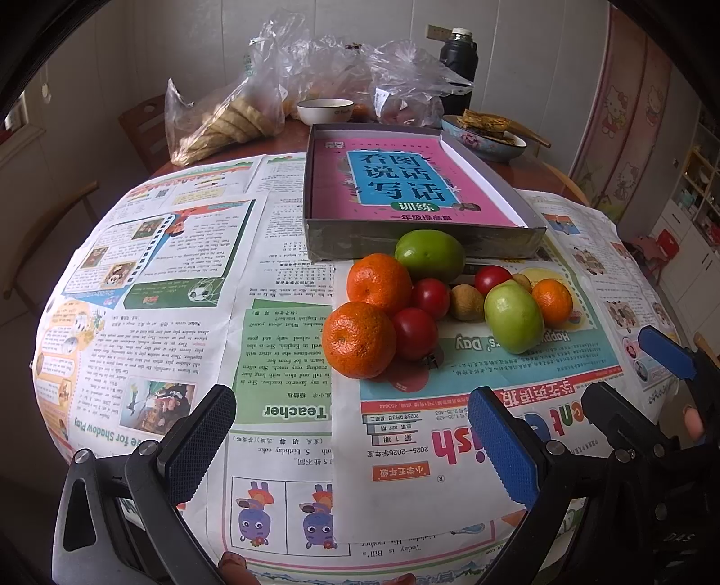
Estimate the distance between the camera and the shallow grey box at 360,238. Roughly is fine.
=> Depth: 21cm.
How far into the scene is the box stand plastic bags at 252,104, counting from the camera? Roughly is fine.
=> Maybe 38cm.
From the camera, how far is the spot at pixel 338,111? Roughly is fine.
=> About 42cm from the camera.
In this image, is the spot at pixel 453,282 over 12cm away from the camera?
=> Yep
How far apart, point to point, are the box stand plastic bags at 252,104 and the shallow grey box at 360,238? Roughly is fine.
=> Best guess: 41cm.
